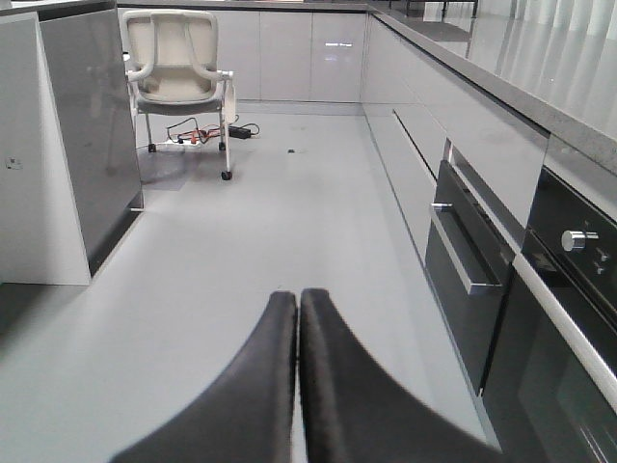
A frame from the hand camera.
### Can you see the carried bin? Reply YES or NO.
NO

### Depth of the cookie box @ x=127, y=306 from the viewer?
no cookie box in this image

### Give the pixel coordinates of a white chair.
x=179, y=58

